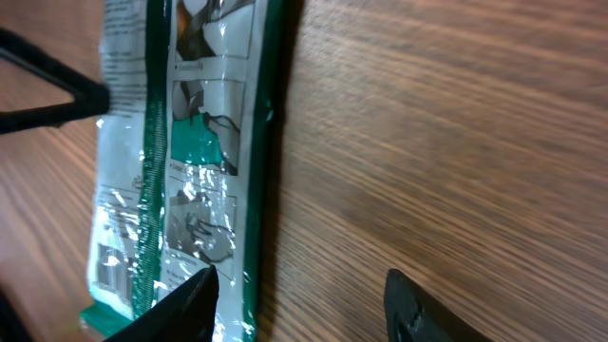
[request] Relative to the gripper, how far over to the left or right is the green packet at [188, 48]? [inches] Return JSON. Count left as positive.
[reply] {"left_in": 2.1}
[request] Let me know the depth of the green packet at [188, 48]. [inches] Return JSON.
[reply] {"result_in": 5.6}
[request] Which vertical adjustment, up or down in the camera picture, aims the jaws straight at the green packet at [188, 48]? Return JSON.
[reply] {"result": "up"}
